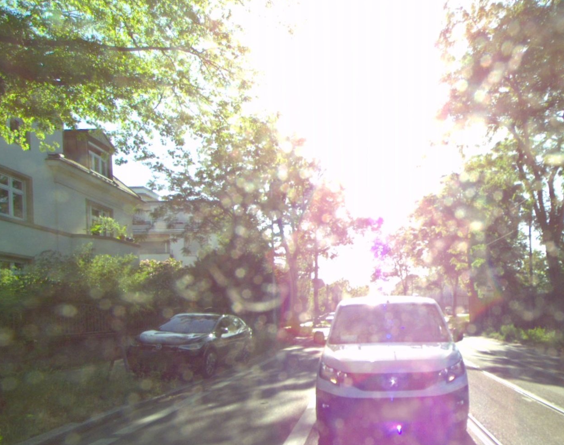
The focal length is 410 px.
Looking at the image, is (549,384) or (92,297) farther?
(92,297)

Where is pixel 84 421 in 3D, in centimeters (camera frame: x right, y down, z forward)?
(-291, 304, 672)

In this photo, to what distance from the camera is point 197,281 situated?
29.4m

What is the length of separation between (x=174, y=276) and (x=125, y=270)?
3.94 m

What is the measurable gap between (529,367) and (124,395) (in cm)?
979

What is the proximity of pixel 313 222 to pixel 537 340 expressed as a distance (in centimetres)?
2537

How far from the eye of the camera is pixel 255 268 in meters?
31.8

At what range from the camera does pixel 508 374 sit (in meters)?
8.93

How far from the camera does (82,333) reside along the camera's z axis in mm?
13758

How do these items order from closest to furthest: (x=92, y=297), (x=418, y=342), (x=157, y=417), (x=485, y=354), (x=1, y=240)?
(x=418, y=342), (x=157, y=417), (x=485, y=354), (x=92, y=297), (x=1, y=240)

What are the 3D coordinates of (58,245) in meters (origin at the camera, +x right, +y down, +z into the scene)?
(-9.08, 1.28, 20.95)

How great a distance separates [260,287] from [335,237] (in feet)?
35.7

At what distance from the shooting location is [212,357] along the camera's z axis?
424 inches

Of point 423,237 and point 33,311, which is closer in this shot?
point 33,311

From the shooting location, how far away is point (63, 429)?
6248 millimetres

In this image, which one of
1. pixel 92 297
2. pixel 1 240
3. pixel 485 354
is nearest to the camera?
pixel 485 354

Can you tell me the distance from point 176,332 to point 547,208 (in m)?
12.7

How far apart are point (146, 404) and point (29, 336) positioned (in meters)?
4.89

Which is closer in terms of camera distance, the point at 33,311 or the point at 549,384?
the point at 549,384

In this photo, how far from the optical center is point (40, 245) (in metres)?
20.1

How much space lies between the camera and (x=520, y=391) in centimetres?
687

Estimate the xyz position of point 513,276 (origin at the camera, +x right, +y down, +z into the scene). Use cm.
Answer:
(3632, 767, 5890)

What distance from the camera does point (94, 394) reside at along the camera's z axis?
26.9ft
